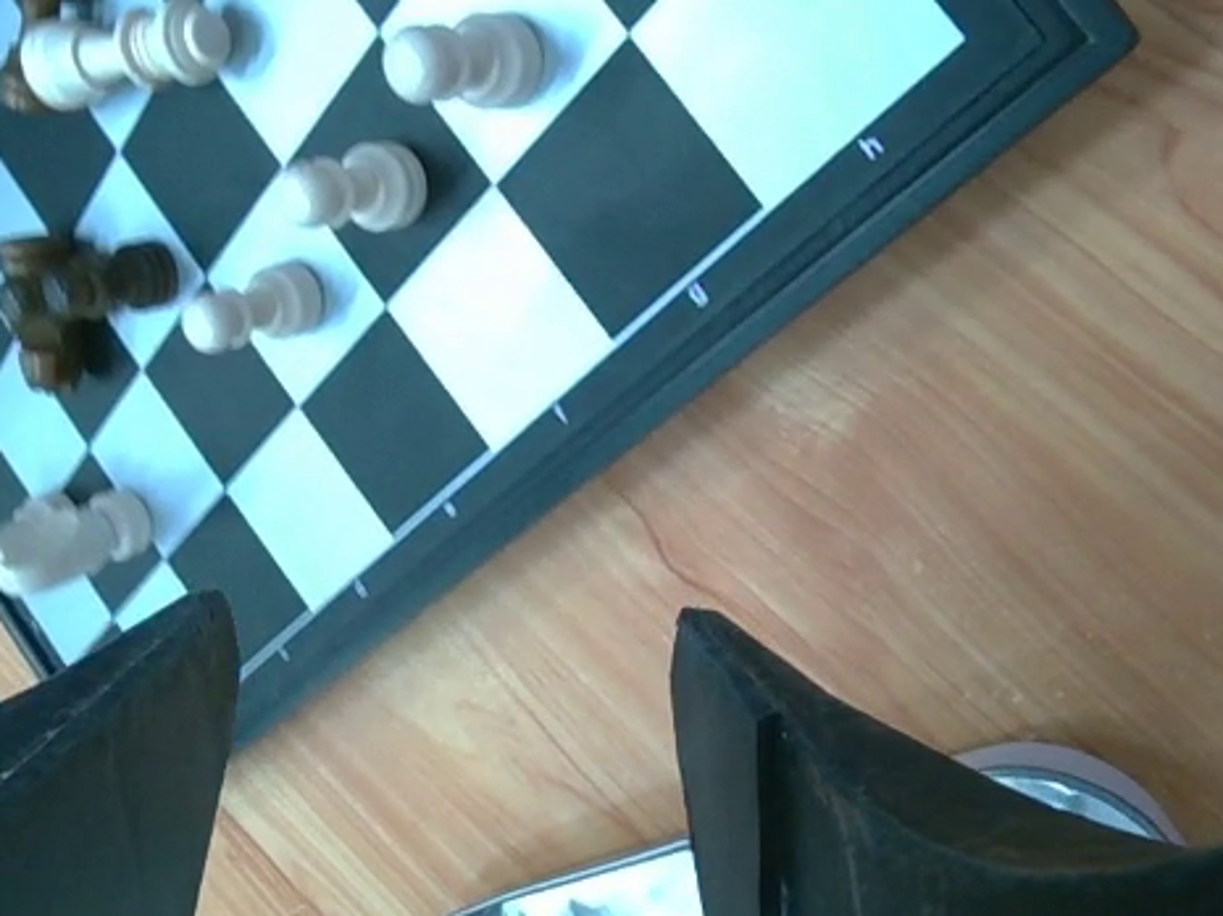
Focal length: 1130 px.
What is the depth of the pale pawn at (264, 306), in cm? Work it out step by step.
Physical size: about 2.9 cm
Endpoints: (184, 334), (318, 289)
Size in pixels = sqrt((318 - 184)^2 + (334 - 289)^2) = 141 px
Depth = focal length * physical size / size in pixels = 1130 * 2.9 / 141 = 23.2 cm
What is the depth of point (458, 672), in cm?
27.3
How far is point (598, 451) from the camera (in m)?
0.206
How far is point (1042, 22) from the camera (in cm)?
14.6
